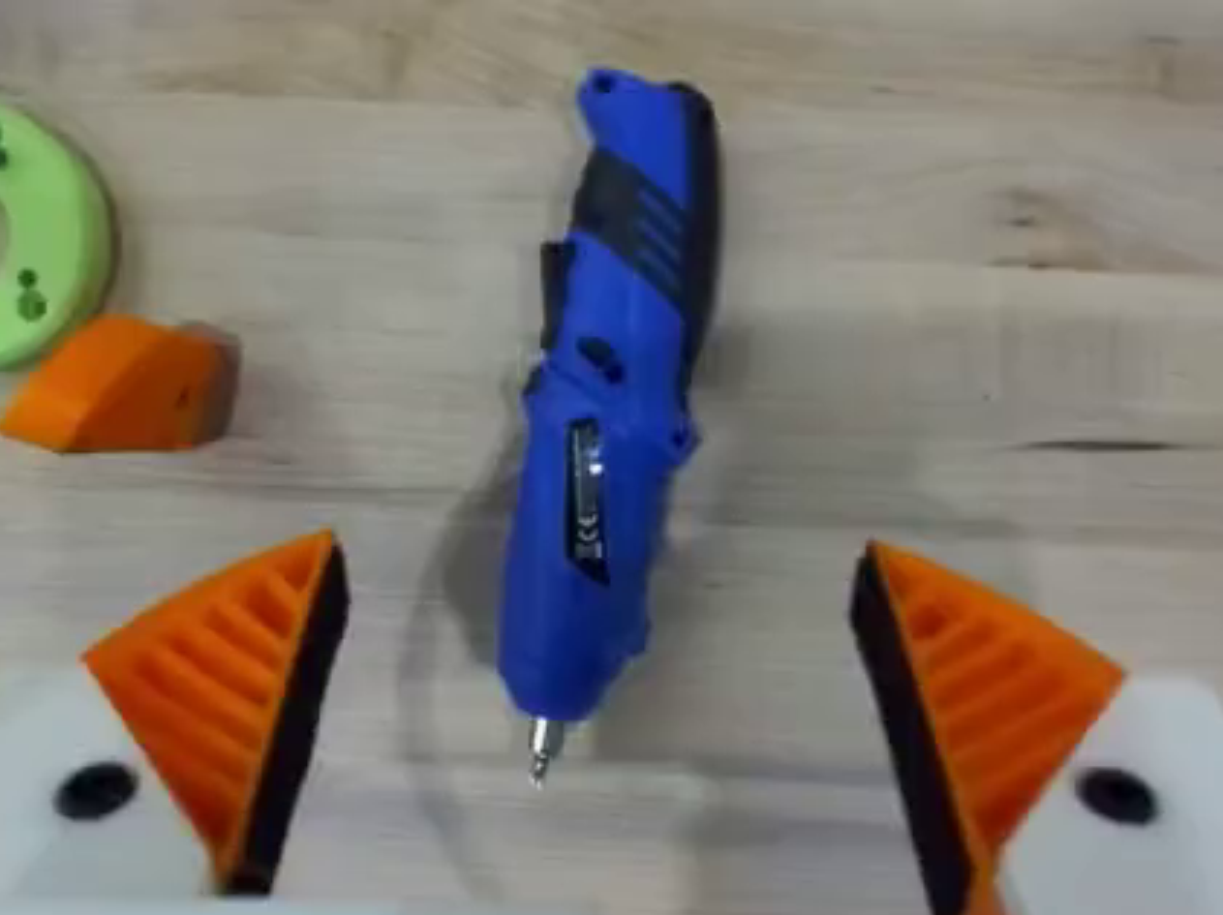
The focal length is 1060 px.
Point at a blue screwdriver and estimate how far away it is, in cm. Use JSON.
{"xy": [631, 265], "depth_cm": 32.3}
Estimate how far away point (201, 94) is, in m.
0.361
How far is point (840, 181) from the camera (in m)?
0.357
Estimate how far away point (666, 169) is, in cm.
32.2
